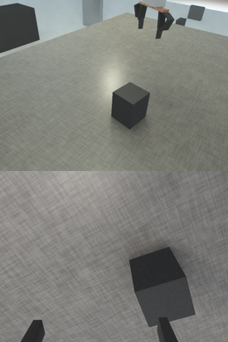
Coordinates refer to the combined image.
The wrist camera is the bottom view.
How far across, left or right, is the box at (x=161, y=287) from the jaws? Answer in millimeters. From here, 68 millimeters to the right.
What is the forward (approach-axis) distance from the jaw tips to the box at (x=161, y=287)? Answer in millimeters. Looks like 115 millimeters.
